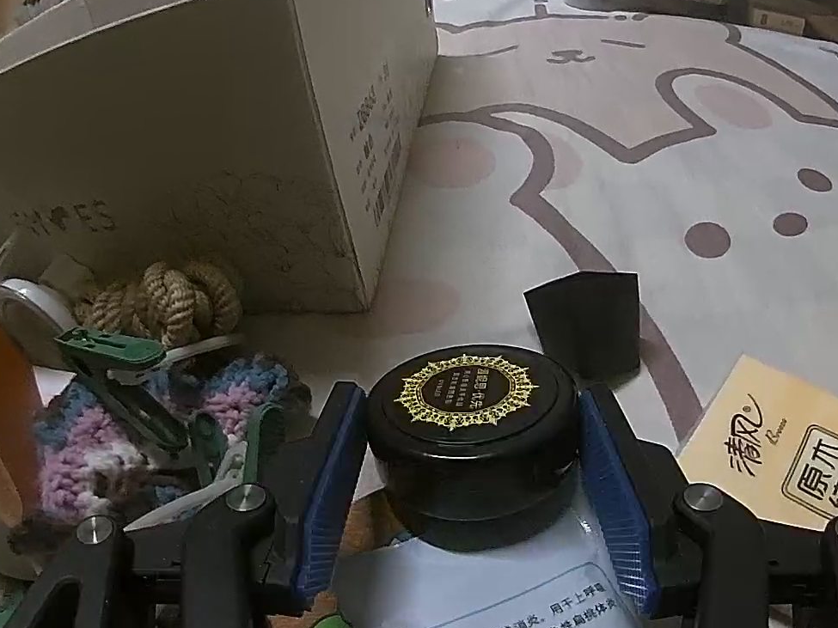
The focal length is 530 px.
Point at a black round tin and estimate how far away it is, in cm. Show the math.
Location: (471, 429)
Edge pixels: (370, 447), (578, 447)
Apparent span = 578 - 370 = 208 px
True span ≈ 4.4 cm
Distance from the camera = focal length * true span / apparent span = 530 * 4.4 / 208 = 11.2 cm
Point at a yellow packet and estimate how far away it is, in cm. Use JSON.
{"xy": [801, 456], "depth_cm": 9.9}
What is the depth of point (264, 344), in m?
0.175
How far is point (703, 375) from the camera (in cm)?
15.1
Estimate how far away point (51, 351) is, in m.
0.147
